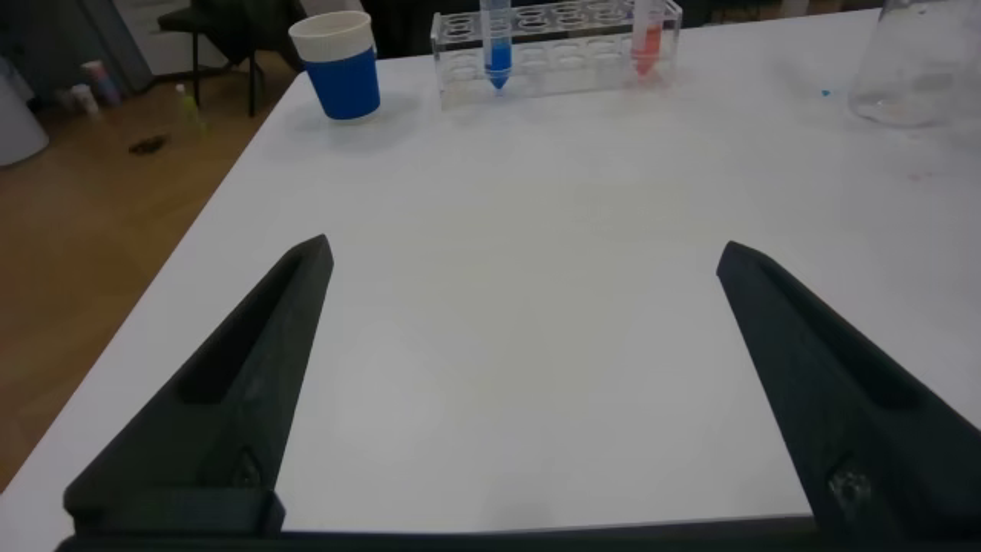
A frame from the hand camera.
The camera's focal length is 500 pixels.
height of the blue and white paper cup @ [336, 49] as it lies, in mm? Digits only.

91

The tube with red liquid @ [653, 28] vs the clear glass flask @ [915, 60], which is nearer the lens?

clear glass flask

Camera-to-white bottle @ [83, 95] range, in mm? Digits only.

2486

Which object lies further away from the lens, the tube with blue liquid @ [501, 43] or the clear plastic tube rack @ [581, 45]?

clear plastic tube rack

